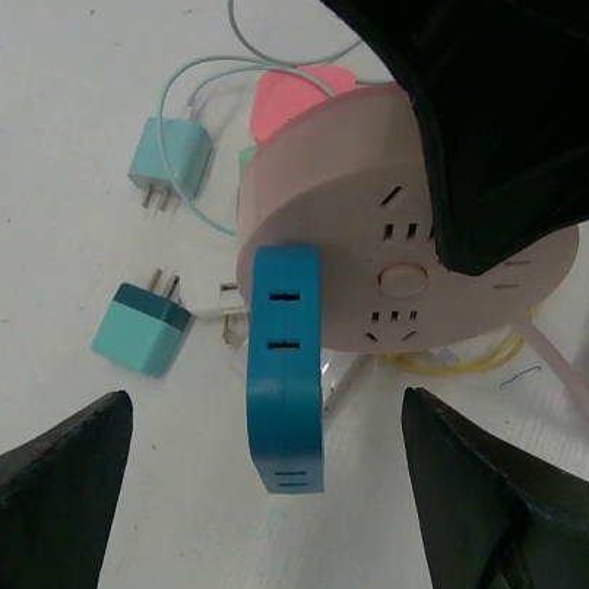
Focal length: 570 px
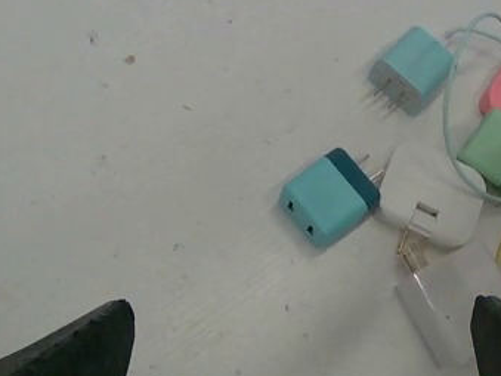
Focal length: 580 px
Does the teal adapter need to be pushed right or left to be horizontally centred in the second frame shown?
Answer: Left
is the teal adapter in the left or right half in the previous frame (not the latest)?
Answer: Left
